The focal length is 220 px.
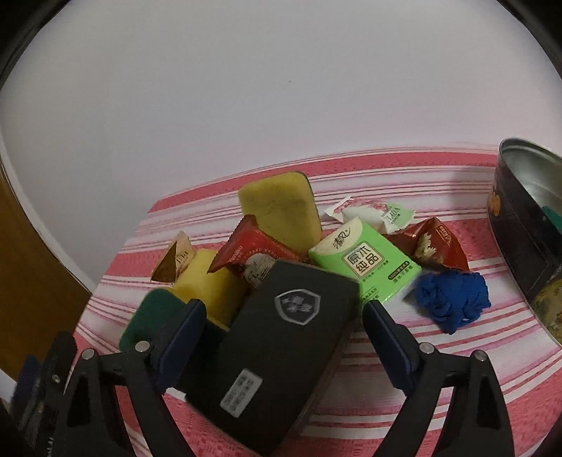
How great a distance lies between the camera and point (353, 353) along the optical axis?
4.64 inches

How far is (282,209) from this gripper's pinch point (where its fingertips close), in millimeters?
65

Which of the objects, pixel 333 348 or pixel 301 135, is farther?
pixel 301 135

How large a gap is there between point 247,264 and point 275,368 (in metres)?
0.08

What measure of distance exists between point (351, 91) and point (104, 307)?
482 mm

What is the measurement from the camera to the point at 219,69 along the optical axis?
0.25 m

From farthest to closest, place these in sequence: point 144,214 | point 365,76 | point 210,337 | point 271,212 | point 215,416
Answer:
point 144,214
point 365,76
point 271,212
point 210,337
point 215,416

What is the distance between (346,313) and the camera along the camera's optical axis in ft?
0.28

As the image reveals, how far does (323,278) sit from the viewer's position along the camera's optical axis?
10.1cm

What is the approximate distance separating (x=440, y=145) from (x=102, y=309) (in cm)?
60.3

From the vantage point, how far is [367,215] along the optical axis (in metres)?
0.18

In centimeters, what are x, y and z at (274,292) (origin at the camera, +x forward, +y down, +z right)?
(10.3, 2.5, -0.3)

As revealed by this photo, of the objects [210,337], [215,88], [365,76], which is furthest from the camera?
[215,88]

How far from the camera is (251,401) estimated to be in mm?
69

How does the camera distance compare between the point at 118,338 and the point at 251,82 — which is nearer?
the point at 118,338

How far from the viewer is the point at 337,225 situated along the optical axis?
0.677ft

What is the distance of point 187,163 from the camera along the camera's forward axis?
37.9 cm

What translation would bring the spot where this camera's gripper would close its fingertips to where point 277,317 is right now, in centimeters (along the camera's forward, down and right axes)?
(-3.7, -0.2, -0.3)

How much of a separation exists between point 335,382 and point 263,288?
7.5 centimetres

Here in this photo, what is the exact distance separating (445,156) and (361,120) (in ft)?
0.48

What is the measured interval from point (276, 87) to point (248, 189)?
21.7cm

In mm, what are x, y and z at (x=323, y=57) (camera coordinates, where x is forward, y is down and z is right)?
(223, -260, 61)

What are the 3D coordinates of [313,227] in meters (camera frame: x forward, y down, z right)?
(0.167, -0.009, 0.025)

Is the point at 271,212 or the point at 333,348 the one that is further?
the point at 271,212

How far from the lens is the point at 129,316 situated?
198 mm

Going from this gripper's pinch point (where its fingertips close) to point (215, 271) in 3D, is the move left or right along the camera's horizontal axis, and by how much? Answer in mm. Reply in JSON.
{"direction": "left", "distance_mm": 45}

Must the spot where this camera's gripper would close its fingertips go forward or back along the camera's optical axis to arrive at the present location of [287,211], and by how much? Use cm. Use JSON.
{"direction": "forward", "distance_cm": 3.0}
